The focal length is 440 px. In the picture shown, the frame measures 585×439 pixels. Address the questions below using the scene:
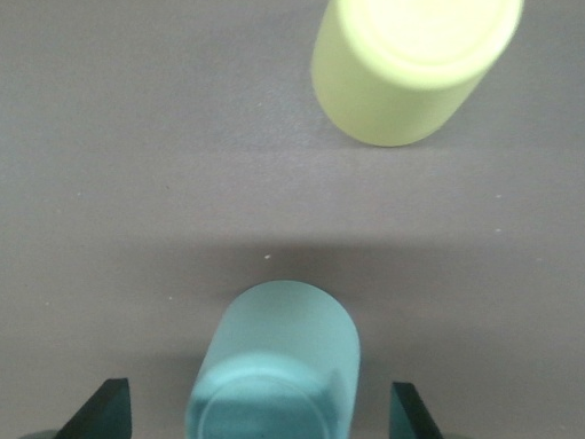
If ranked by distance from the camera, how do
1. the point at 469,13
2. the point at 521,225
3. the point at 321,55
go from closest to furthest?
1. the point at 469,13
2. the point at 321,55
3. the point at 521,225

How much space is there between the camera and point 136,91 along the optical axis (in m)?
0.227

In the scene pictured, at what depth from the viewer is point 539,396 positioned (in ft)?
0.721

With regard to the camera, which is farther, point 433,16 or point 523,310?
point 523,310

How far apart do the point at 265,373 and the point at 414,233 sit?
11.4 cm

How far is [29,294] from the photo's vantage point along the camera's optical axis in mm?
237

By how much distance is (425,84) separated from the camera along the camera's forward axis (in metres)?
0.139

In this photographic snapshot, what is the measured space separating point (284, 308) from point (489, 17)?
0.130 metres

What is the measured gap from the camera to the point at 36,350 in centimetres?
23.9

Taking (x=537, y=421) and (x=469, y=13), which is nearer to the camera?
(x=469, y=13)

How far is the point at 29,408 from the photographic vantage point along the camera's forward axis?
0.241 m

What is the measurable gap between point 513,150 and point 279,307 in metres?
0.136

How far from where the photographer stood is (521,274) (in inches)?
8.56

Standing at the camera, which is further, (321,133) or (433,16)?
(321,133)

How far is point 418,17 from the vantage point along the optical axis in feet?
0.443

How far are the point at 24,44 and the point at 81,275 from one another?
12.4 centimetres

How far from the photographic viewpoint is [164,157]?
228mm

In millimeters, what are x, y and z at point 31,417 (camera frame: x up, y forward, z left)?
(-110, 241, 145)

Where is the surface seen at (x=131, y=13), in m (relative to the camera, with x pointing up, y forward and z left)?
(0.104, 0.225, 0.082)

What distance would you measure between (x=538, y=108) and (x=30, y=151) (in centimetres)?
25.8

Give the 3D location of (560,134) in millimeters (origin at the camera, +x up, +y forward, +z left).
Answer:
(41, 213, -129)

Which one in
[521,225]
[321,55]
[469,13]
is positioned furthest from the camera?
[521,225]

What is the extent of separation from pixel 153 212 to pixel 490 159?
171 millimetres
